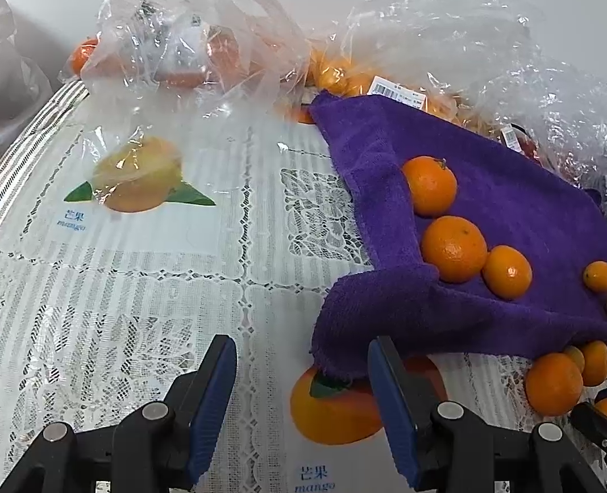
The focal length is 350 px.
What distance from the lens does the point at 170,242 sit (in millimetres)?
170

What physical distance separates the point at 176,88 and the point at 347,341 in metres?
0.20

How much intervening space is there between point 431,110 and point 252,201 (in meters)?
0.23

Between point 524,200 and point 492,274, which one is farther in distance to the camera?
point 524,200

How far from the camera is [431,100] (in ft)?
1.08

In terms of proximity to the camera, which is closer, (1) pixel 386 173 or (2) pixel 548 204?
(1) pixel 386 173

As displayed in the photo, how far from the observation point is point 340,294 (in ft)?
0.48

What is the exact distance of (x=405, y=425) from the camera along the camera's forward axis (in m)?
0.07

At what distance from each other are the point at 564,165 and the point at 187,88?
46.0 centimetres

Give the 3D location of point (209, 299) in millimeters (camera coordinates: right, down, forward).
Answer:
(-43, 24, 156)

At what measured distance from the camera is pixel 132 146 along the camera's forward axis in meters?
0.20

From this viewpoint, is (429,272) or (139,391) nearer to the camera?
(139,391)

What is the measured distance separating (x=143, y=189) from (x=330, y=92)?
0.718 feet

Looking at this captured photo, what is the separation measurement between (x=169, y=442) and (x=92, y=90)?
0.600ft

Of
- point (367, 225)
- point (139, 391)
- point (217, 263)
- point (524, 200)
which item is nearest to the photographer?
point (139, 391)

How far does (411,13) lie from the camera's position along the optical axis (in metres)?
0.32

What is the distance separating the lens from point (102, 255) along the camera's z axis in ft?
0.50

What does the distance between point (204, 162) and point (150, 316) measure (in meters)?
0.11

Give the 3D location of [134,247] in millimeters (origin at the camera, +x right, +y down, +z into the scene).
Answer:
(-85, 0, 162)

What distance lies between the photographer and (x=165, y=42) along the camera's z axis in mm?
211

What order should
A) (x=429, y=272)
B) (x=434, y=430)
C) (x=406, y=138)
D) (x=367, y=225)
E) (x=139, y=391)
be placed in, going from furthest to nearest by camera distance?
1. (x=406, y=138)
2. (x=367, y=225)
3. (x=429, y=272)
4. (x=139, y=391)
5. (x=434, y=430)

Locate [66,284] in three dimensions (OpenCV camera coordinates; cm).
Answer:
(-11.2, 1.7, 13.7)

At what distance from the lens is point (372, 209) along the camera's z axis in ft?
0.63
